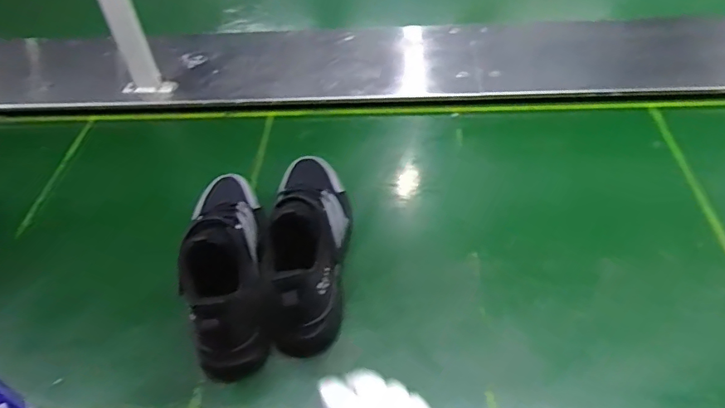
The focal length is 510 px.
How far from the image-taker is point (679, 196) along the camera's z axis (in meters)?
0.762

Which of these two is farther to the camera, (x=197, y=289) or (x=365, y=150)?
(x=365, y=150)

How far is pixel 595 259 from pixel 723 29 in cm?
70.4

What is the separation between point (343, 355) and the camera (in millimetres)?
597

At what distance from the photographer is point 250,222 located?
2.166 ft

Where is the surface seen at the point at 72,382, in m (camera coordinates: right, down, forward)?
(-0.337, 0.208, 0.597)

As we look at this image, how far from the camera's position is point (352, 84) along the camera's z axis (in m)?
0.975

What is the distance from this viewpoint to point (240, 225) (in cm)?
63.1

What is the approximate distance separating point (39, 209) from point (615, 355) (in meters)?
0.817

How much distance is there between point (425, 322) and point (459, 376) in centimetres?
7.5

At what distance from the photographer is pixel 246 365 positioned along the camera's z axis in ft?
1.939

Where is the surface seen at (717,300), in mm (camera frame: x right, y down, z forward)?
(436, 119, 631)

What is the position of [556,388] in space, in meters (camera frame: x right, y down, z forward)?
(0.214, 0.204, 0.568)

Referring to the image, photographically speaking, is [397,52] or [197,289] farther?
[397,52]

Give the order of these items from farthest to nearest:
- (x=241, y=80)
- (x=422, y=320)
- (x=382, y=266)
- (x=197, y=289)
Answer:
1. (x=241, y=80)
2. (x=382, y=266)
3. (x=422, y=320)
4. (x=197, y=289)

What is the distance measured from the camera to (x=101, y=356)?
61.7 cm

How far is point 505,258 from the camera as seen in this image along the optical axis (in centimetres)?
68.2

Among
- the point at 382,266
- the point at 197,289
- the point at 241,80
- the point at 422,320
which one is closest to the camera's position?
the point at 197,289

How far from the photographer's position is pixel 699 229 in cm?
71.6

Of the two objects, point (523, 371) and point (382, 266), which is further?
point (382, 266)

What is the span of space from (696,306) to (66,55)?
1.178 m

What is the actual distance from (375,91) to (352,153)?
0.484 ft

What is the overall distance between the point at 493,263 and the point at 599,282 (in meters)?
0.133
